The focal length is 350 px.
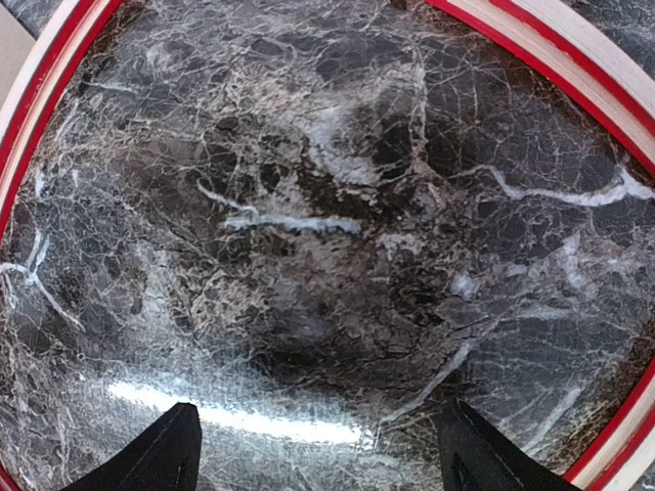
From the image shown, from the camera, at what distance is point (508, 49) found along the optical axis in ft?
0.336

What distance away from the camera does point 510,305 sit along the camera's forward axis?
10.6cm

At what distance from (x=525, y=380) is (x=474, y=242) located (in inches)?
2.15

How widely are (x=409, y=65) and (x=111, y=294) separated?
14.8 cm

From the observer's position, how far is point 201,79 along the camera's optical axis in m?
0.121

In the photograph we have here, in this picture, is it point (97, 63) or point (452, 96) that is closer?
point (452, 96)

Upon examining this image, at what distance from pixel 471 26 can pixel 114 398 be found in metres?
0.216

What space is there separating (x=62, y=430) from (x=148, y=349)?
9.6 centimetres

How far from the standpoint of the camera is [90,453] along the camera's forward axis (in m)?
0.138

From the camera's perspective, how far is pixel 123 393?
132 mm

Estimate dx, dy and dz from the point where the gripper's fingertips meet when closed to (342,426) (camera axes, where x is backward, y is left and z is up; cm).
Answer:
(-2.2, -0.8, -1.3)

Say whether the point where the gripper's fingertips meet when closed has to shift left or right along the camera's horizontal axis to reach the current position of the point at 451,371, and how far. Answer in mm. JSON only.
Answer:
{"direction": "right", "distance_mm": 45}

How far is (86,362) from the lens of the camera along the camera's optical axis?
0.135 meters

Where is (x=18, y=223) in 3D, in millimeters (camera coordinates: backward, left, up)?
(-142, 162, 12)

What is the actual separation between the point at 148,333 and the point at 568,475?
0.187 metres

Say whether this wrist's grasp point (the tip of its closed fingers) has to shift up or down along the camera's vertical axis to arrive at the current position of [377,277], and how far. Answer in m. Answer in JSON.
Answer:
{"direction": "up", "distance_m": 0.042}

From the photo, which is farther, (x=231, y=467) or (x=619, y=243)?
(x=231, y=467)

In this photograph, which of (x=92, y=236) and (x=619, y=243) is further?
(x=92, y=236)

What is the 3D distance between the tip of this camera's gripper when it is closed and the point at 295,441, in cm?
3.5

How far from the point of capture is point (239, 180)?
0.120m

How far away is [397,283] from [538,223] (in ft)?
0.177

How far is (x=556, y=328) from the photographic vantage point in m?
0.103

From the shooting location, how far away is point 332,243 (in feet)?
0.377

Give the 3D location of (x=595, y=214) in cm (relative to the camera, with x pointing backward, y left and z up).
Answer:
(-9.9, -10.0, 1.2)

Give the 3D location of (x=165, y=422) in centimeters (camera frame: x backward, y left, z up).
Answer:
(-7.7, 3.9, -4.6)
